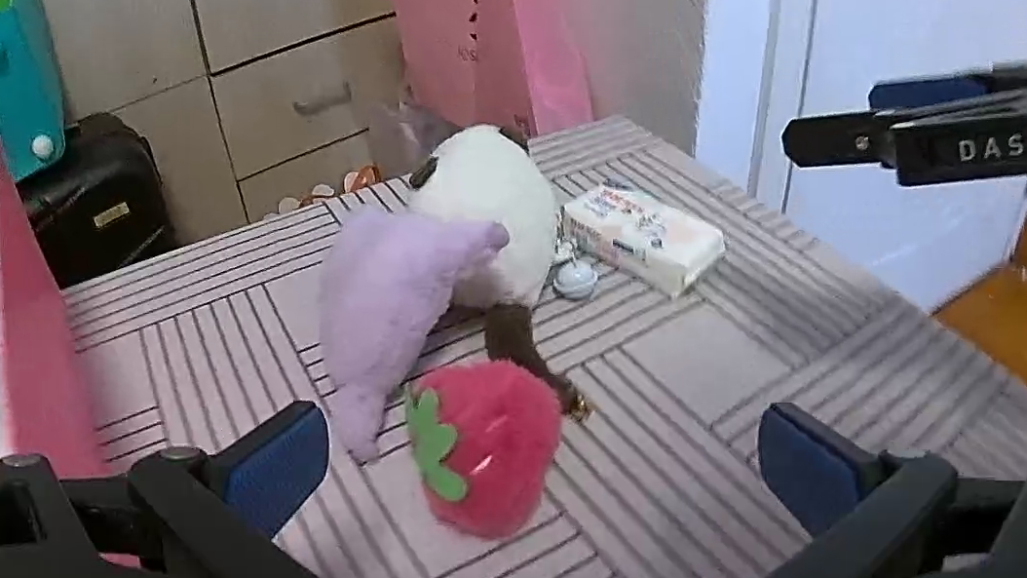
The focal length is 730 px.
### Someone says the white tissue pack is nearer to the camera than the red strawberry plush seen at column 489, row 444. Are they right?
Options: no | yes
no

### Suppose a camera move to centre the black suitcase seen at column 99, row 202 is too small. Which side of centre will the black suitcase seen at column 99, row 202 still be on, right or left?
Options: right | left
left

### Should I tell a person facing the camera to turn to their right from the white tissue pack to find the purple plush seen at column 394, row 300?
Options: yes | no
yes

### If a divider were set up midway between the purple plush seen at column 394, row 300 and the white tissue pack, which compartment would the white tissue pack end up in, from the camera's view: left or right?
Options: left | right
right

